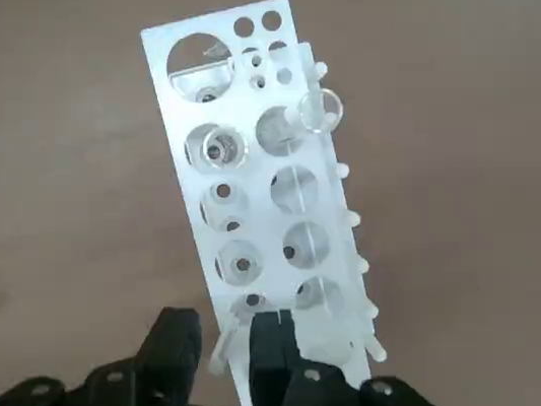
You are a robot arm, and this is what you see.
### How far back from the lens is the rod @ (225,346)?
Approx. 190mm.

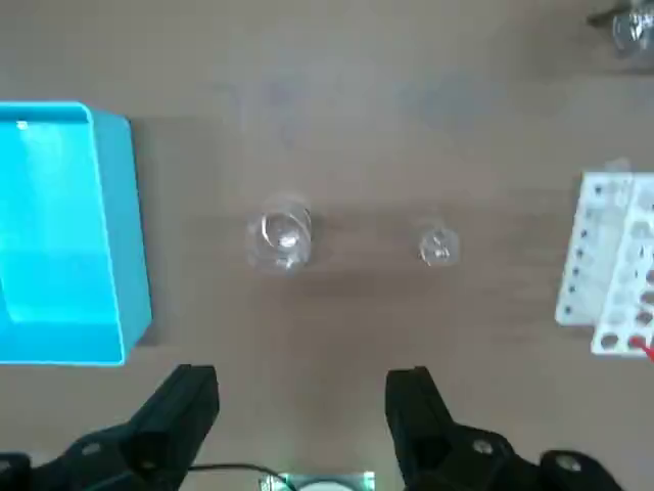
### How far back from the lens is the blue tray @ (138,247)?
Approx. 547mm.

